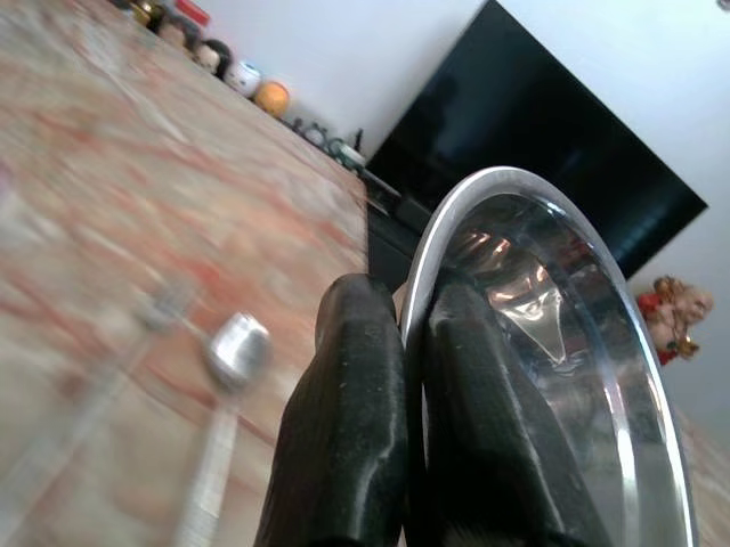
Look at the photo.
The range from the camera to the spot at 583,332 is 19 cm.
The range from the camera to the spot at 186,416 is 26 cm.
The range from the camera to the spot at 219,245 is 43 cm.
The range from the camera to the spot at 172,156 is 51 cm.
The range from the camera to the spot at 161,138 is 52 cm.
The range from the camera to the spot at 306,243 is 56 cm.
